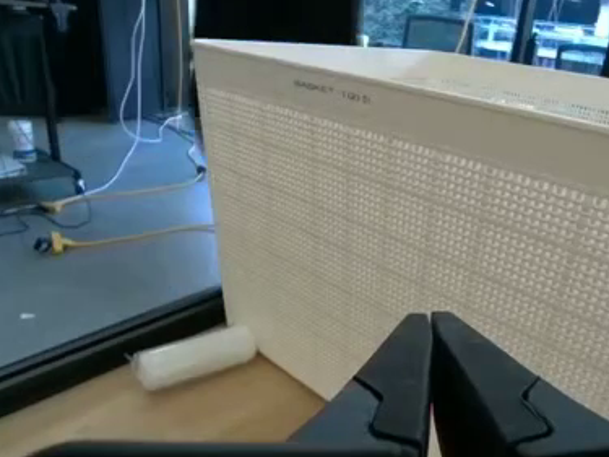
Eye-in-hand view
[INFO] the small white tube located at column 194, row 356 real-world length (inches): 3
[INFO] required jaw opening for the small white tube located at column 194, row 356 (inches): 1
